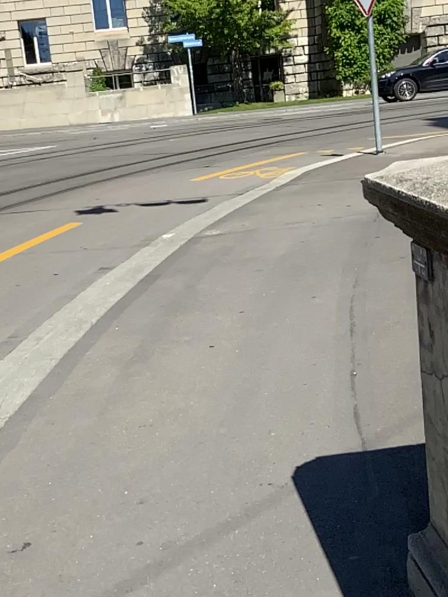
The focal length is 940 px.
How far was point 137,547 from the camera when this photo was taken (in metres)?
2.75

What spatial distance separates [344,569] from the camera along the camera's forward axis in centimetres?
253

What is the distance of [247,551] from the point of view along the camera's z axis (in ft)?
8.72

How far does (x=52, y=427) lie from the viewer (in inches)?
150

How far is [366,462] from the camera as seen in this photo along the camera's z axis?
316cm

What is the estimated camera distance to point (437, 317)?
1.96 m

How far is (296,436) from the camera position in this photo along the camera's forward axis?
139 inches

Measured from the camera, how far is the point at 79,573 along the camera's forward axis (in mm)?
2644

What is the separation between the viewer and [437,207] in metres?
1.63

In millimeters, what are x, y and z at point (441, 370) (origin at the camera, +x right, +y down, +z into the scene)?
(451, 149, 1966)
